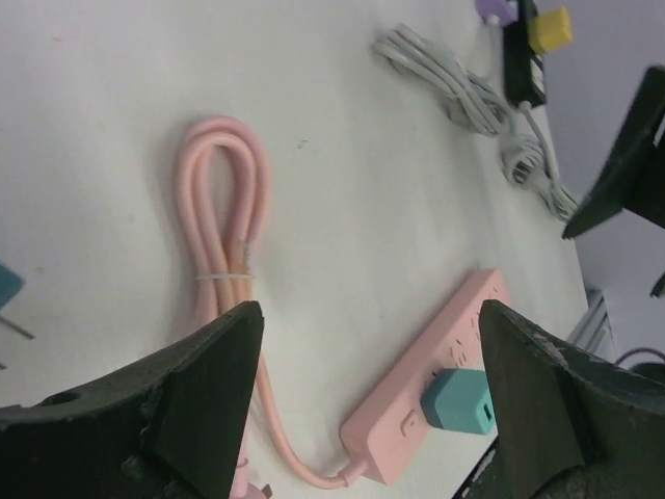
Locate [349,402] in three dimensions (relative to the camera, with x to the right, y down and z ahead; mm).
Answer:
(12, 103, 303)

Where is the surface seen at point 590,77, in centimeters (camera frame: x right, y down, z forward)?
(40.5, -27.0, 66.5)

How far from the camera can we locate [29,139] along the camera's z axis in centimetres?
19.9

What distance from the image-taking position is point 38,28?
8.15 inches

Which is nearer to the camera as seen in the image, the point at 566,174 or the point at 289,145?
the point at 289,145

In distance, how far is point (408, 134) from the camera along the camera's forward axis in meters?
0.391

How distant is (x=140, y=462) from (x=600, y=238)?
814mm

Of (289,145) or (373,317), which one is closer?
(289,145)

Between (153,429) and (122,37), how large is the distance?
21.6 cm

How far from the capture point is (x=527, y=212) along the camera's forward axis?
549 mm

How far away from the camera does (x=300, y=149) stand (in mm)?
302

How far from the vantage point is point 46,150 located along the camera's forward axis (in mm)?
203

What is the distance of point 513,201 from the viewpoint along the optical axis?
20.71 inches

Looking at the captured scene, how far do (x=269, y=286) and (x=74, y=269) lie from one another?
0.101 metres

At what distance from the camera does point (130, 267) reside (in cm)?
21.9

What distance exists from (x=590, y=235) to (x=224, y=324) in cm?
77.7

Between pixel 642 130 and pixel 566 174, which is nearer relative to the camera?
pixel 642 130

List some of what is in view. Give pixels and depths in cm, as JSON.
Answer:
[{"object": "yellow plug", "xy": [550, 29], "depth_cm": 52.0}]
